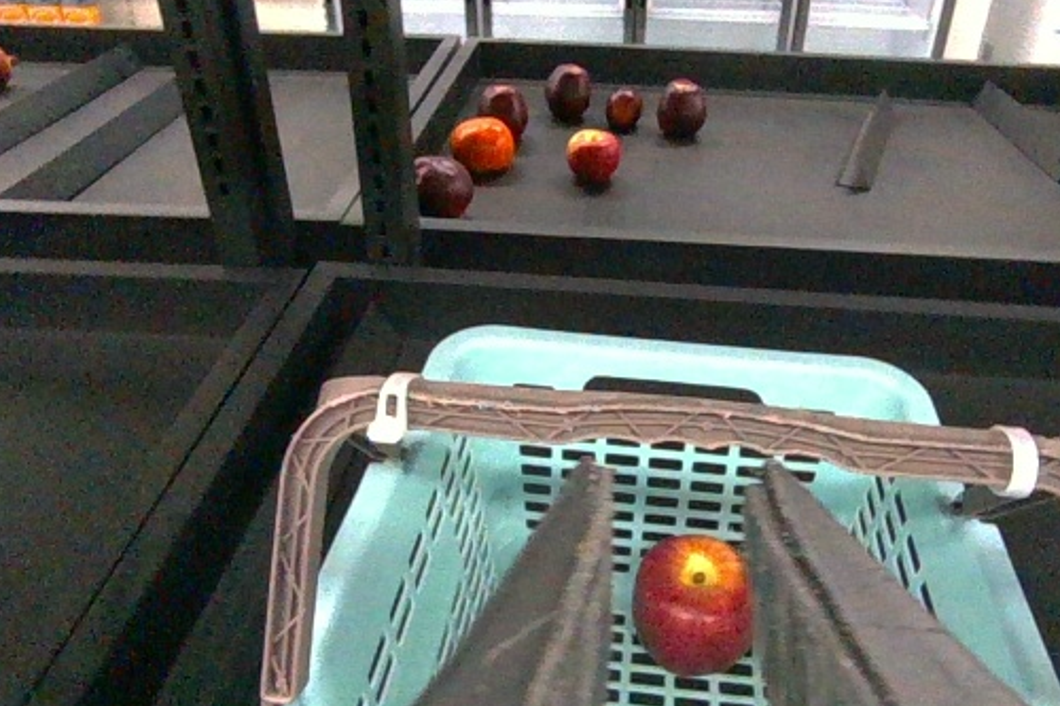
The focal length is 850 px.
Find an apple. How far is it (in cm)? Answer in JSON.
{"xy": [694, 603], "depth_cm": 44.5}
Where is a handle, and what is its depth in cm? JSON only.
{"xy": [704, 416], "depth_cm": 28.1}
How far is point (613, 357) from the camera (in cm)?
51.4
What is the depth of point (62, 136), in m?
1.300
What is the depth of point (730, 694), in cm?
50.3
